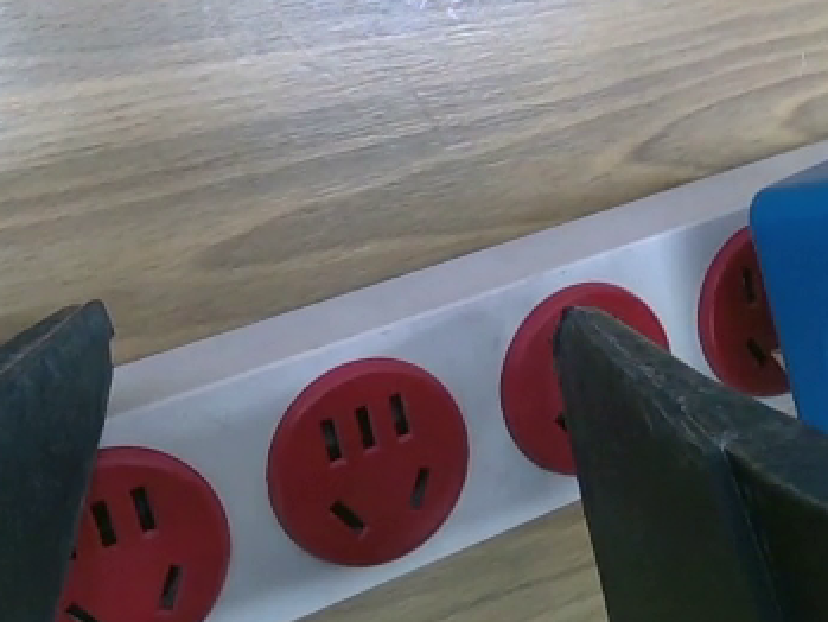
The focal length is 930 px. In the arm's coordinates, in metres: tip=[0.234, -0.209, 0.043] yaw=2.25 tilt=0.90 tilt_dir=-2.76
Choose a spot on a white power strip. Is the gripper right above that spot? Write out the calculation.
White power strip: at (207, 402)
Going straight down, the gripper lands at: (295, 307)
Offset right in the image ≈ -0.019 m
Offset up in the image ≈ -0.012 m
Image right, in the arm's axes = (cos(yaw), sin(yaw)) = (cos(2.25), sin(2.25)) = (-0.628, 0.778)
Image up, in the arm's axes = (-sin(yaw), cos(yaw)) = (-0.778, -0.628)
Move = offset right × image right + offset up × image up = -0.019 × (-0.628, 0.778) + (-0.012) × (-0.778, -0.628) = (0.021, -0.007) m
New position = tip + move = (0.234, -0.209) + (0.021, -0.007) = (0.255, -0.216) m
Distance to move = √(0.021² + (-0.007)²) = 0.022 m
Lined up (within 0.02 m)? 0.022 ≥ 0.02, so no
